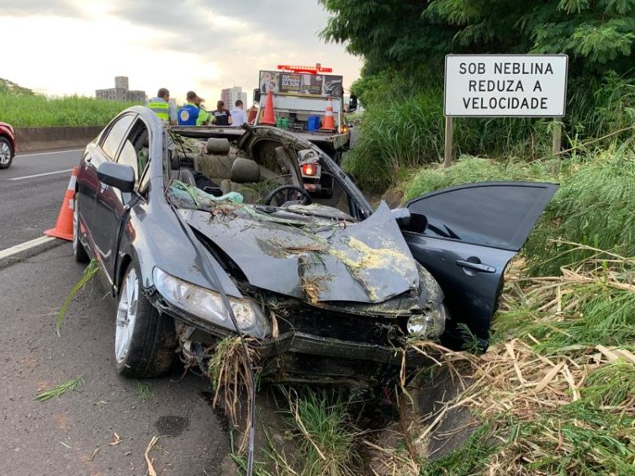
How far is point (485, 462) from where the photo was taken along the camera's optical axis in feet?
7.12

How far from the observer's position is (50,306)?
14.1 feet

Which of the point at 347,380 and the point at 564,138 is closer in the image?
the point at 347,380

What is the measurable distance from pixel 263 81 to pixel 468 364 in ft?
37.4

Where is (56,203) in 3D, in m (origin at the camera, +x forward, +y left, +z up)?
(8.70, 3.95, 0.53)

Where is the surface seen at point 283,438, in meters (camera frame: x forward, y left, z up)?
(2.88, 0.17, -1.02)

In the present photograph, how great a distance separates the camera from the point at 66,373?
130 inches

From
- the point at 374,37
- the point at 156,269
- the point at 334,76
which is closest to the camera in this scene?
the point at 156,269

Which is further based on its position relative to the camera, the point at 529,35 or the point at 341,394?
the point at 529,35

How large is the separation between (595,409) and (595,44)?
15.2 feet

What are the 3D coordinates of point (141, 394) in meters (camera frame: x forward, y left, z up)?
(3.13, 0.96, -0.86)

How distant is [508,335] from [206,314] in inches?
63.9

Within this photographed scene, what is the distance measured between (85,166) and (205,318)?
10.3 feet

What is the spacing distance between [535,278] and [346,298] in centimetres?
146

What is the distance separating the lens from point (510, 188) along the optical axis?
3431 millimetres

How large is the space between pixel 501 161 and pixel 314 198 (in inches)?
93.1

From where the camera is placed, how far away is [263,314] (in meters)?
2.65

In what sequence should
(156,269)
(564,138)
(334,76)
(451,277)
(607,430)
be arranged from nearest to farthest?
(607,430)
(156,269)
(451,277)
(564,138)
(334,76)

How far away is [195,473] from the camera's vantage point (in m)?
2.54

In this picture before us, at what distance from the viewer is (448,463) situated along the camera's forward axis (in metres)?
2.31

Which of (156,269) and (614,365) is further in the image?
(156,269)

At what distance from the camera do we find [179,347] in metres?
3.11

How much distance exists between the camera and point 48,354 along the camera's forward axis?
353cm
